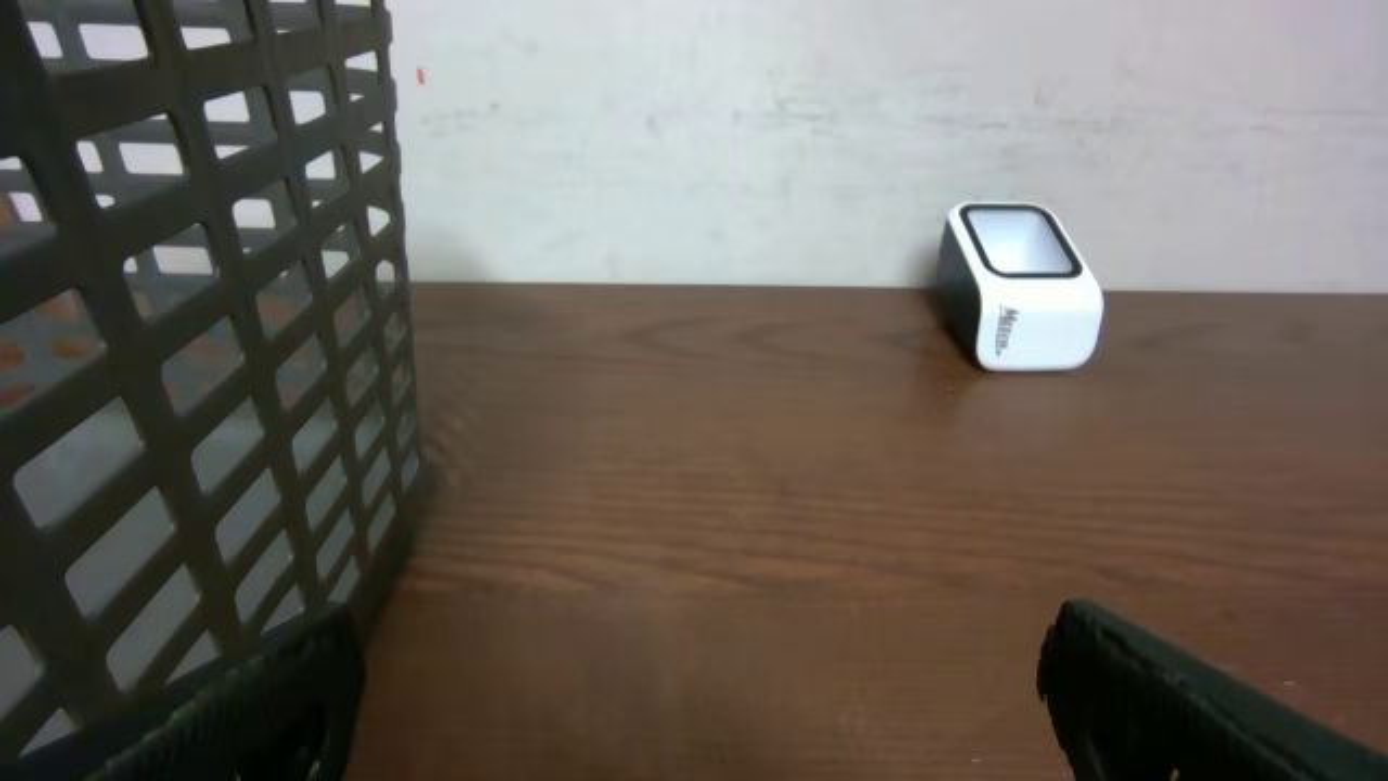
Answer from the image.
Q1. Find the true width of the white scanner seen at [1020, 291]. (Unit: mm)
A1. 124 millimetres

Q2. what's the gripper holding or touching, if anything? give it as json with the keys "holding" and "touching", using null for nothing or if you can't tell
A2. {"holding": null, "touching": null}

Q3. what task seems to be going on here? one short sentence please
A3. the gripper seems to be moving over a wooden table next to a basket, maybe to pick something up or scan it, but the exact task isn't clear.

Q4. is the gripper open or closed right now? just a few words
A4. open, fingers wide apart

